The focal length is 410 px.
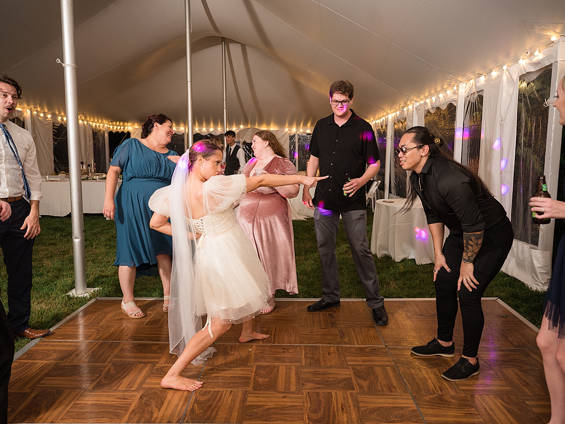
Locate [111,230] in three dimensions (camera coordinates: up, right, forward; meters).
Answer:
(-0.33, -2.99, 7.14)

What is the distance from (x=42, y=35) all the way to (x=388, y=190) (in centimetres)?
750

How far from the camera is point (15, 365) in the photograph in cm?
241

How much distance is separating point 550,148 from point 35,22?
758cm

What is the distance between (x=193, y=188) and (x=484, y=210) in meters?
1.59

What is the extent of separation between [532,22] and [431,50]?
1777 millimetres

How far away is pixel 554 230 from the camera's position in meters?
3.87

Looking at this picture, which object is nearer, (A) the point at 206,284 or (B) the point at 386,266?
(A) the point at 206,284

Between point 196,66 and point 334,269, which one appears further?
point 196,66

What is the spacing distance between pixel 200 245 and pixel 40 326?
1.69 meters

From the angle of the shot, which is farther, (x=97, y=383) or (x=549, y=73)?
(x=549, y=73)

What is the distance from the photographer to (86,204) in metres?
8.74

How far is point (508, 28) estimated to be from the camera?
3.87 meters

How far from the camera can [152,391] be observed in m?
2.15

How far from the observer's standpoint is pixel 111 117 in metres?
13.1

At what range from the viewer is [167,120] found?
3.24m

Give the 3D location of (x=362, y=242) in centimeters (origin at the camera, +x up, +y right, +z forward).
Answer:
(-23, 60, 305)

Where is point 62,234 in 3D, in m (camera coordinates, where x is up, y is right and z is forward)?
(-0.37, -3.66, 6.78)

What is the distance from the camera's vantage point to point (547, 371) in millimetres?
1720

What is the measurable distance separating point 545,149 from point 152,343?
379 centimetres

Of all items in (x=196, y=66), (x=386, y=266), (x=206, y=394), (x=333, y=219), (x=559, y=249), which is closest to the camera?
(x=559, y=249)

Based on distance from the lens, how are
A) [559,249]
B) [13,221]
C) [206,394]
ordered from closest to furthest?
[559,249] < [206,394] < [13,221]

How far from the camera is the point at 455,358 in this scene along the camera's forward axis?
250 centimetres
